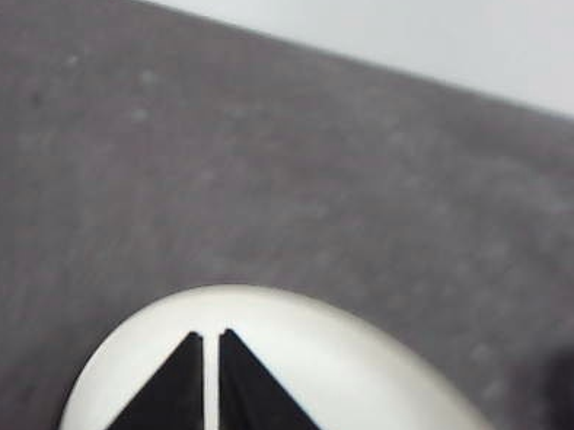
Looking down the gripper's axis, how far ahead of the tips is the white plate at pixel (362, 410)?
155 mm
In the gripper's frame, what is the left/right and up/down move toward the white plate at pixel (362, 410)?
Right: 70 mm; down: 137 mm
